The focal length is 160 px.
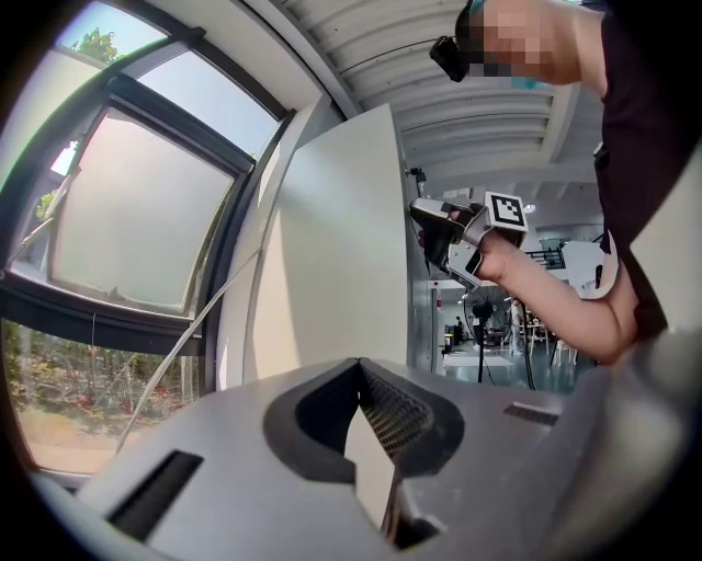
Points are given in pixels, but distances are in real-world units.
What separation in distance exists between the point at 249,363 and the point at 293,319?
8.38 inches

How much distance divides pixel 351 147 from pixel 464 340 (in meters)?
5.341

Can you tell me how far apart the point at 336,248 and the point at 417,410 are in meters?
0.284

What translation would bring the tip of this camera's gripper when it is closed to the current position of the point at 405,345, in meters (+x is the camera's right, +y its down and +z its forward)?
(0.060, 0.034, 0.098)

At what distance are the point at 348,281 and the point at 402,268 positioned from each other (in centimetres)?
9.2

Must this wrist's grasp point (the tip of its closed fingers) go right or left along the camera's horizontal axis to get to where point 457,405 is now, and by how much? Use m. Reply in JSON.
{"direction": "right", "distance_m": 0.034}

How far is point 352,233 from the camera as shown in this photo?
299 millimetres

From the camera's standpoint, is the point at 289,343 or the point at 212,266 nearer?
the point at 289,343

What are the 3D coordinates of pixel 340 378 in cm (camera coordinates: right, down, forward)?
(-0.8, 5.6, 8.6)

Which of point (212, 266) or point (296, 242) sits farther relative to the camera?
point (212, 266)

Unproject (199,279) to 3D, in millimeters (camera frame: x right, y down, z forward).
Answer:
(-614, 0, 516)

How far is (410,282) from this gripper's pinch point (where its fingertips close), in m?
0.152

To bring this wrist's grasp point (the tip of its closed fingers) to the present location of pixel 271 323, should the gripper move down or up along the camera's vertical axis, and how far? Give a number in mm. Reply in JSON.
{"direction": "down", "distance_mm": 48}

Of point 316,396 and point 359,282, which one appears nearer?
point 316,396

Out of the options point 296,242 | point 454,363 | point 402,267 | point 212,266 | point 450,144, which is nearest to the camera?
point 402,267

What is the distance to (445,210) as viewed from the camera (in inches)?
9.55

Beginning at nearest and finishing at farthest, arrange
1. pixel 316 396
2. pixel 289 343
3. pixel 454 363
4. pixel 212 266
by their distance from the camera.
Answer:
1. pixel 316 396
2. pixel 289 343
3. pixel 212 266
4. pixel 454 363

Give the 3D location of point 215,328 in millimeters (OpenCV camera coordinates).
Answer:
(-526, 183, 510)

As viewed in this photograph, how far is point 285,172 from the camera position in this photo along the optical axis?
543 millimetres

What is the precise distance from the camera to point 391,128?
0.329 m

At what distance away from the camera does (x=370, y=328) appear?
0.238 meters

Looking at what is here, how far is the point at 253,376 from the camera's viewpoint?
1.146 ft

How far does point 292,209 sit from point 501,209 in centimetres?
47.3

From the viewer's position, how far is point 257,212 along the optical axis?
568mm

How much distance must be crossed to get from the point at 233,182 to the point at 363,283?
88.5cm

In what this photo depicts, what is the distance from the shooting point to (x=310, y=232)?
360 millimetres

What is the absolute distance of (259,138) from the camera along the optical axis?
2.374ft
